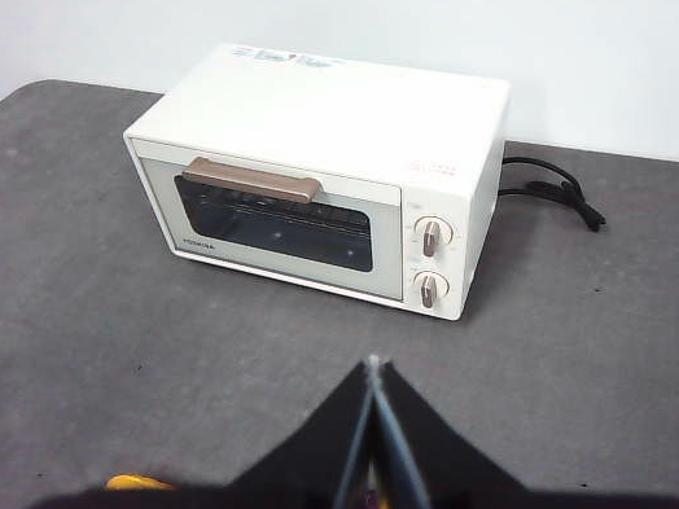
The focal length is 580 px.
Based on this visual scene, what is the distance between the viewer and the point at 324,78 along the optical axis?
0.665 m

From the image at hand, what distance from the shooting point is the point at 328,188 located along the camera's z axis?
561 mm

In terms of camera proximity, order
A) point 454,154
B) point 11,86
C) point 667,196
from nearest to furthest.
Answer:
1. point 454,154
2. point 667,196
3. point 11,86

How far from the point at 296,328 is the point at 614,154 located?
0.555 meters

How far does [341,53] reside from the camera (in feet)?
2.943

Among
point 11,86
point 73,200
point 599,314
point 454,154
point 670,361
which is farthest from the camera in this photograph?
point 11,86

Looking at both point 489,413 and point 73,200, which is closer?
point 489,413

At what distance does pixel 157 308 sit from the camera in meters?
0.708

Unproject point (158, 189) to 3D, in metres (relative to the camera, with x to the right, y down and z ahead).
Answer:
(-0.199, -0.072, 0.664)

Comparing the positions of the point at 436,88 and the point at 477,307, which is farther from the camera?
the point at 477,307

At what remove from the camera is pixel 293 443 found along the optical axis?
0.294 feet

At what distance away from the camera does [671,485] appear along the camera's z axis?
1.675 feet

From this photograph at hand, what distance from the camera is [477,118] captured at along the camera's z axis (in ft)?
1.926

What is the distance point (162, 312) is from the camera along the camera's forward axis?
0.703 m

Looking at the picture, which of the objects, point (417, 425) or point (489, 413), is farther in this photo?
point (489, 413)

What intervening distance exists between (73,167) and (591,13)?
0.769 m

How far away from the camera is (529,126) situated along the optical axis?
2.890ft

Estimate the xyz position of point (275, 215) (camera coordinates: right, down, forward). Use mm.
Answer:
(-67, -41, 623)

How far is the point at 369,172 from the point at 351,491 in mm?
458

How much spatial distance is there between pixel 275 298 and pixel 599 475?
0.395 m

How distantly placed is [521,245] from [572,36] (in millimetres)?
287

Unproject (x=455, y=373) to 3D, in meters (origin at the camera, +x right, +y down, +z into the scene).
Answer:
(0.123, 0.127, 0.613)

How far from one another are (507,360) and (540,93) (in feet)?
1.397
